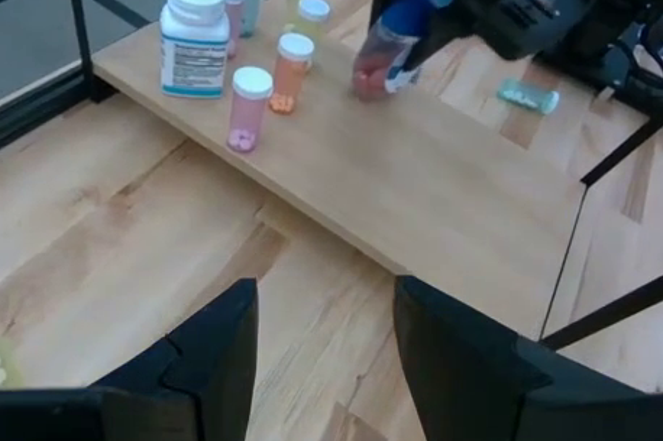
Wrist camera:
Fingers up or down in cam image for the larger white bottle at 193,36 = up
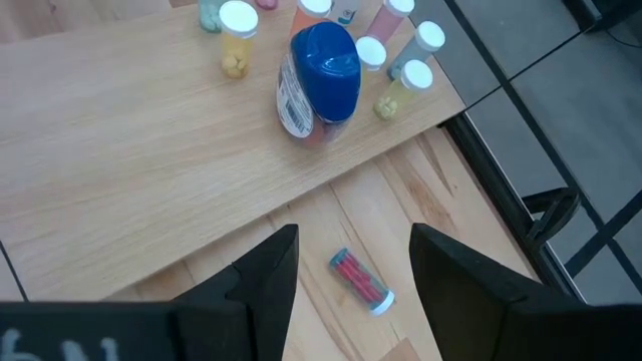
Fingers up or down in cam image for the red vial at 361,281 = down
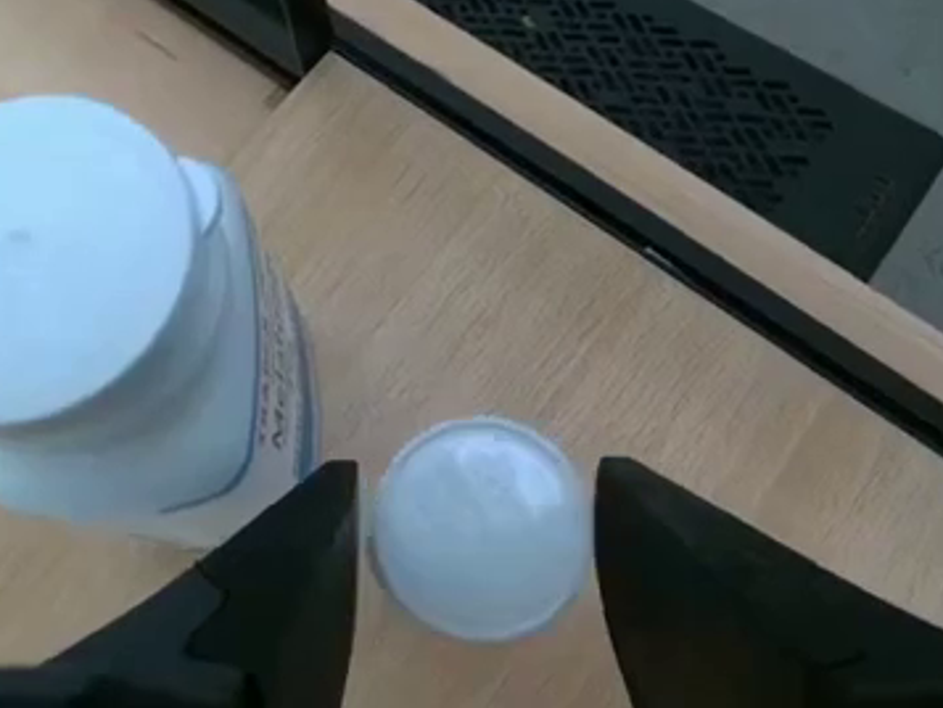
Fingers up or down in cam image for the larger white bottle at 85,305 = up
